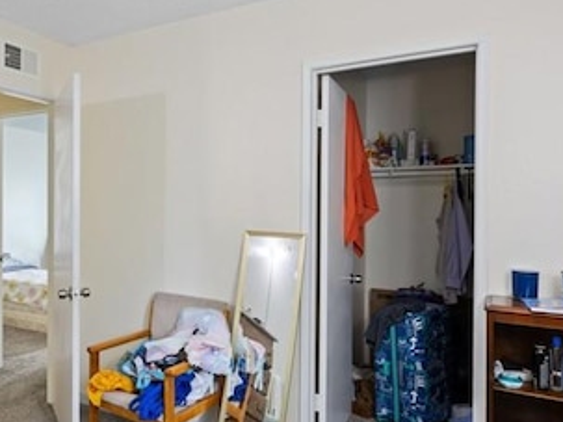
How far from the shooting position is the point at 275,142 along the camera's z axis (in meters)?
2.71

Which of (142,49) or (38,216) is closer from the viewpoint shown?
(142,49)

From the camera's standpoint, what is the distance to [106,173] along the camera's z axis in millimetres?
3161

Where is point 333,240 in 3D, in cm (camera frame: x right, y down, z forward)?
(26, 17, 291)

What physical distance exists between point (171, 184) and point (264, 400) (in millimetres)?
1327

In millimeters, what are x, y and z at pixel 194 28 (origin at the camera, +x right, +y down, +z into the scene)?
(-537, -1086, 2895)

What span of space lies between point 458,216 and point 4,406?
3.35 meters

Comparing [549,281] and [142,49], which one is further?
[142,49]

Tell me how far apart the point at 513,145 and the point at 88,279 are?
256cm

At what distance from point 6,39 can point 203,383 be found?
231 cm

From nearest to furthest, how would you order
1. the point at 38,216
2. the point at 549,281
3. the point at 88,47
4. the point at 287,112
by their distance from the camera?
the point at 549,281, the point at 287,112, the point at 88,47, the point at 38,216

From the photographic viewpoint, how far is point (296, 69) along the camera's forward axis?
8.79 ft

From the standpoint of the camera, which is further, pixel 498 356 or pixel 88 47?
pixel 88 47

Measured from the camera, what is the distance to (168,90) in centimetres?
296

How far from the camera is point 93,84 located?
10.4 feet

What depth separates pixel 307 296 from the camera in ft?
8.81

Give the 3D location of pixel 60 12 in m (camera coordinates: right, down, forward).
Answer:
(-1.28, -1.15, 2.65)

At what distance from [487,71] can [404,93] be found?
1.83m

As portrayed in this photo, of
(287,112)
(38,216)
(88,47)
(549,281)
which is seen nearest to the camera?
(549,281)

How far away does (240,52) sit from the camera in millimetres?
2794

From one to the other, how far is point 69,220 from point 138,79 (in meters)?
1.05

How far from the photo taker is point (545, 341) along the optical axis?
7.59 feet

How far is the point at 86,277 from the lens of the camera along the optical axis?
10.6ft
